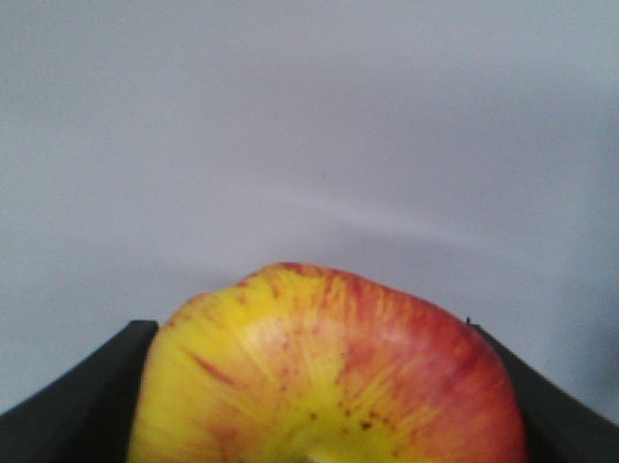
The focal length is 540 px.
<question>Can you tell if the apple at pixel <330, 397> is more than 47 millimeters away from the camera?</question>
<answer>yes</answer>
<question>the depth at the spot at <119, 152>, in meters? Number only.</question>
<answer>0.152</answer>
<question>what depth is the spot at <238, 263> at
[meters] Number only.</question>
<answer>0.158</answer>
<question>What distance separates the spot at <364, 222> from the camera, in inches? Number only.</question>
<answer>6.0</answer>
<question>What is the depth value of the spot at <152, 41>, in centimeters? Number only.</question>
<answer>14.3</answer>
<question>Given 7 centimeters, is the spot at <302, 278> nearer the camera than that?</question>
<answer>no</answer>
